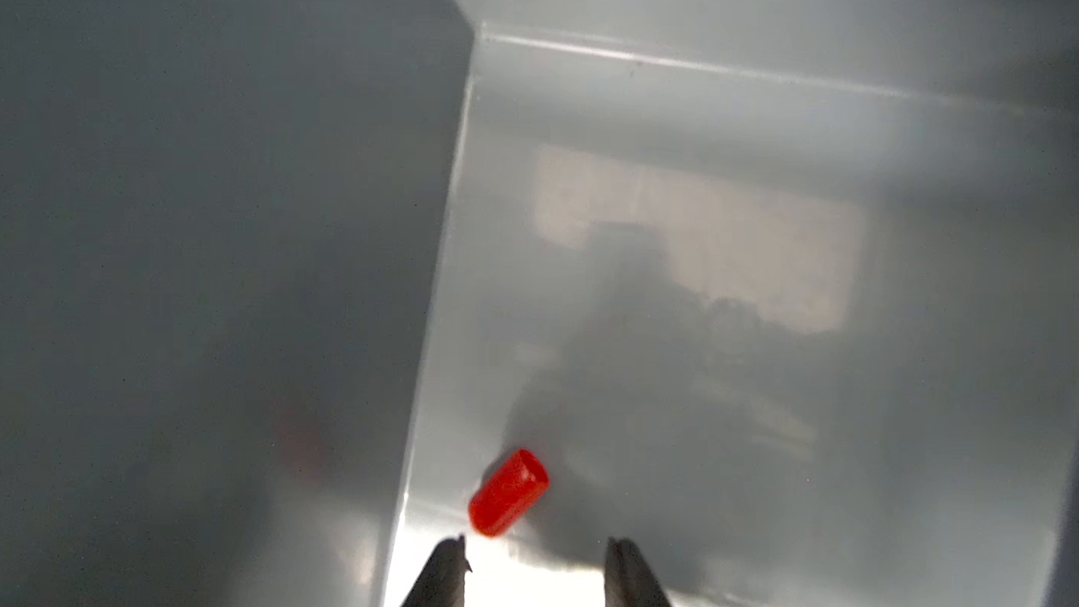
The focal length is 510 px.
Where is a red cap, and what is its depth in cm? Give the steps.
Pixel: (518, 485)
Edge pixels: (474, 527), (540, 461)
Span in the image = √((540 - 474)² + (527 - 461)²) = 93 px
True span ≈ 2.0 cm
Depth = focal length × true span / span in the image = 510 × 2.0 / 93 = 11.0 cm
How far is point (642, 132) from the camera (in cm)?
10.8
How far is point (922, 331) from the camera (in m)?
0.100
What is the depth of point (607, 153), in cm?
10.9
